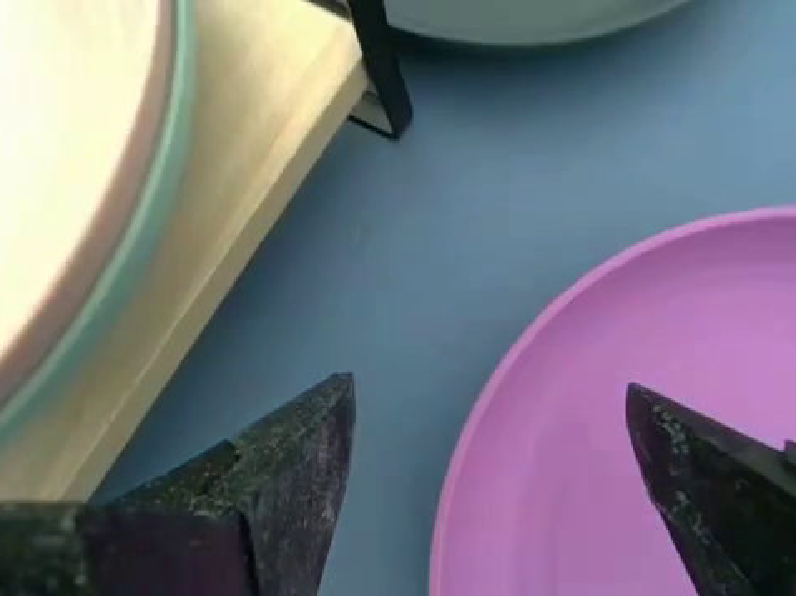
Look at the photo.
To tow the pale blue plate at <127, 264> toward the nearer side edge of the picture, do you pull it left?
a: no b: yes
b

Which side border of the image, right or left, has more space between it and the pink plate at <773, 312>?
a: right b: left
b

